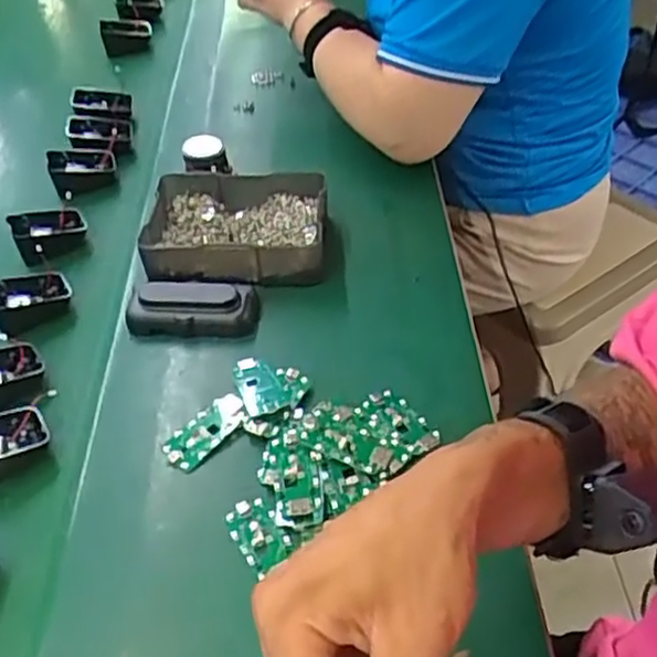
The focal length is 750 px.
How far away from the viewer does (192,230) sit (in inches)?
28.38

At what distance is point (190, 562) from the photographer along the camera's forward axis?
490mm

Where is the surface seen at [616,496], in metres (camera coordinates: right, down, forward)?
(0.128, 0.074, 0.332)

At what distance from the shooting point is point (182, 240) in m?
0.713

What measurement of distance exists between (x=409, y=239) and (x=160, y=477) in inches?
12.71

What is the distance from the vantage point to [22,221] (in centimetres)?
72.6

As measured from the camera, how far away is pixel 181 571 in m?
0.484

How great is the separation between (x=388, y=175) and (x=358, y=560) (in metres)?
0.552

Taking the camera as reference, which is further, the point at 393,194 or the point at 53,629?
the point at 393,194

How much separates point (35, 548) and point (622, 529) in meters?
0.375

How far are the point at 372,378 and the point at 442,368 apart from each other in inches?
2.15

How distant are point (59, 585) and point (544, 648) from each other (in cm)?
30.0

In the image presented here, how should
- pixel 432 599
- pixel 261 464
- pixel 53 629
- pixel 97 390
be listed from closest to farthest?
pixel 432 599
pixel 53 629
pixel 261 464
pixel 97 390

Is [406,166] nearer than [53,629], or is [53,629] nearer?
[53,629]

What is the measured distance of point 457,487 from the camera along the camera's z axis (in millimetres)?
301

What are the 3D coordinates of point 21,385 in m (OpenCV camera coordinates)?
(-0.240, 0.045, 0.585)

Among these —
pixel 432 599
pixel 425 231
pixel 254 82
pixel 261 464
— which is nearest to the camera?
pixel 432 599

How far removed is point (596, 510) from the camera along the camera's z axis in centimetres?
34.2

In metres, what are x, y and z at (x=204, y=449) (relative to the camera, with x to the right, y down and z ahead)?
(-0.089, 0.087, 0.537)

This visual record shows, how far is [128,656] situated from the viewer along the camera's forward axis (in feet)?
1.475

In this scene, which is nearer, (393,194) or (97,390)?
(97,390)

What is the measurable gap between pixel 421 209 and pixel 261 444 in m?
0.311

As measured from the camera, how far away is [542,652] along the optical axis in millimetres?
414
